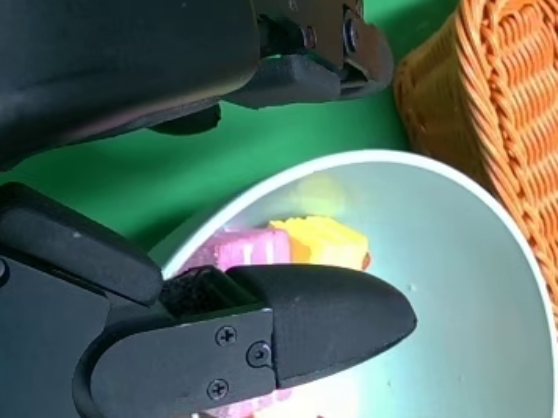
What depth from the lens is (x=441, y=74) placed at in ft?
0.909

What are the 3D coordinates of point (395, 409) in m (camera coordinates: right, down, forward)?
(0.057, 0.098, 0.293)

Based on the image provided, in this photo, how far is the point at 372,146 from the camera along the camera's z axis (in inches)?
12.51

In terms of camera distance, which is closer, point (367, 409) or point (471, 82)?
point (471, 82)

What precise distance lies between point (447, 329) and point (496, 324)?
2.4 cm

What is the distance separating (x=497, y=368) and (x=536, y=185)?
5.82 inches

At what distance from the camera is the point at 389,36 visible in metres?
0.319

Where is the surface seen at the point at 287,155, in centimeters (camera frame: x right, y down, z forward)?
(0.4, -2.5, 29.0)

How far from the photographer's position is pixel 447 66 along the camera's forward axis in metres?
0.271

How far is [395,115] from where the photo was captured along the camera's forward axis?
0.326 m

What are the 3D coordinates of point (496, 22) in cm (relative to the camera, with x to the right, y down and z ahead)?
(8.3, -7.1, 23.8)

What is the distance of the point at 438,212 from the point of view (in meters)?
0.254

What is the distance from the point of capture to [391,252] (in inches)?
11.16

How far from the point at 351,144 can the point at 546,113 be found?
0.471 feet

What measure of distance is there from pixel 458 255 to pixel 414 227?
2.2 cm

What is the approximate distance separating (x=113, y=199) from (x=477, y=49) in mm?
154

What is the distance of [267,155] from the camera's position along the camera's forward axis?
0.934ft

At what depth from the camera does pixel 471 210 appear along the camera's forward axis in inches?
9.69

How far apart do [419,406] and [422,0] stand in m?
0.208
